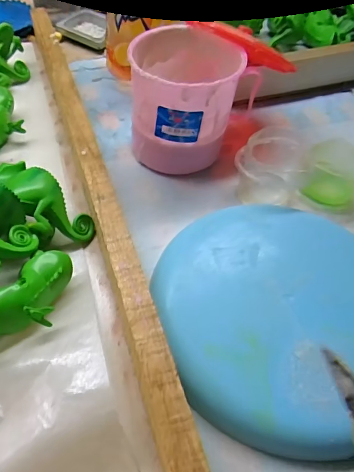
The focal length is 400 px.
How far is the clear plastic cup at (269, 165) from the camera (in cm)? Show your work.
Endpoints: (270, 126), (269, 204)
True size ~ 6.9 cm
Size in pixels = sqrt((270 - 269)**2 + (204 - 126)**2) = 78 px
Depth = focal length * true size / size in pixels = 400 * 6.9 / 78 = 35.4 cm
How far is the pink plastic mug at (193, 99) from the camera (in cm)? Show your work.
Endpoints: (185, 23), (185, 174)
True size ~ 14.0 cm
Size in pixels = 174 - 23 = 151 px
Depth = focal length * true size / size in pixels = 400 * 14.0 / 151 = 37.1 cm
